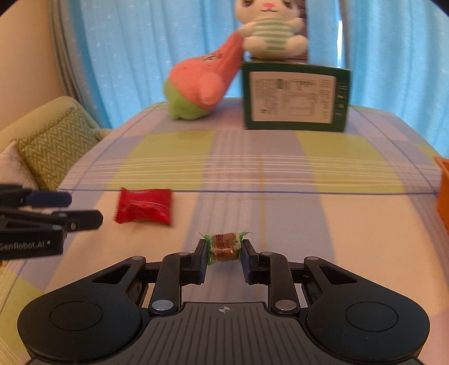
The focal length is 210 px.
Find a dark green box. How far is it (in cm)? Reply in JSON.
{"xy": [284, 95], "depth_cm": 32.9}
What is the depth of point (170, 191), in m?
0.25
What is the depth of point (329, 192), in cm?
23.5
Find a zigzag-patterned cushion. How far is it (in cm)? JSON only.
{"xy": [50, 151], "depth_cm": 73.1}
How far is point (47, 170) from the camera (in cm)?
72.8
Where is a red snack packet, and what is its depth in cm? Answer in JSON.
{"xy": [151, 204], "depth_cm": 21.6}
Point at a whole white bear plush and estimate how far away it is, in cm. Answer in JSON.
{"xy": [272, 23], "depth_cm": 27.2}
